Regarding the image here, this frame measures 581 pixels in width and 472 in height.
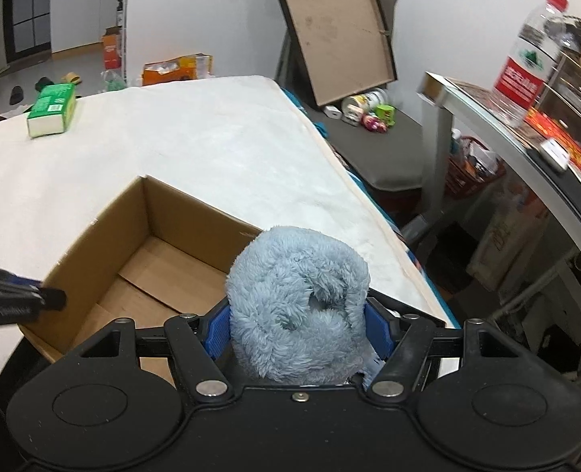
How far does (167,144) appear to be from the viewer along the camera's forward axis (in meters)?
0.477

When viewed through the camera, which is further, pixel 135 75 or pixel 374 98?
pixel 135 75

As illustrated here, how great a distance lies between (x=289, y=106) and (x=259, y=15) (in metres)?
1.113

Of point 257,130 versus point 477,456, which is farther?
point 257,130

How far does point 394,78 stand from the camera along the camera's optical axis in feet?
2.634

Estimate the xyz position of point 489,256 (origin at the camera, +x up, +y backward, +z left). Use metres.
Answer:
(-0.048, -0.572, -0.451)

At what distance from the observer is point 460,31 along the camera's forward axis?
0.611 meters

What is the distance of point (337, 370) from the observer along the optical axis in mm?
120

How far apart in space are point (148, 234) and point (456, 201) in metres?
0.684

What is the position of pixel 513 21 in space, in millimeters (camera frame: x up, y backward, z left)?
(561, -459, -578)

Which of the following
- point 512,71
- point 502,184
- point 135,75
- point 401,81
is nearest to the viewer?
point 512,71

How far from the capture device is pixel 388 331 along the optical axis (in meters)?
0.096

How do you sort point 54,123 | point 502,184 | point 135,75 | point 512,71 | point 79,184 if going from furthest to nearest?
point 135,75
point 502,184
point 54,123
point 79,184
point 512,71

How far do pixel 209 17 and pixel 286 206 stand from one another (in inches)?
53.39

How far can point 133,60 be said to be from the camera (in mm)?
1185

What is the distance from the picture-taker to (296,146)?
52.7 cm

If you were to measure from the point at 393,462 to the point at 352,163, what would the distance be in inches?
22.80

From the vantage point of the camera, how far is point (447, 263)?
676mm

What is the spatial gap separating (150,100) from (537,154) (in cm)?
71.0

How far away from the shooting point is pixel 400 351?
7.3 cm

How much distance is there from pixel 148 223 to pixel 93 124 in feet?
1.174

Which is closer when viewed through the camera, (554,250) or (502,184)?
(554,250)

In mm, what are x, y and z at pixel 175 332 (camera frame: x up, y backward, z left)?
(-30, -84, 35)
